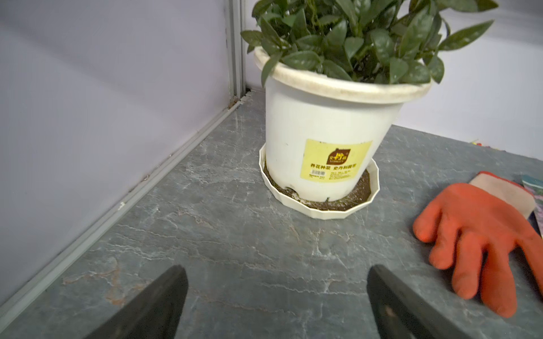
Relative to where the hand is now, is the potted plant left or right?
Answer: Right.
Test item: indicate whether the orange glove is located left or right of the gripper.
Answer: Right.
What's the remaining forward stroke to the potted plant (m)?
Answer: Roughly 0.095 m.
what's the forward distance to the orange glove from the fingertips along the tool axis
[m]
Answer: Roughly 0.115 m.
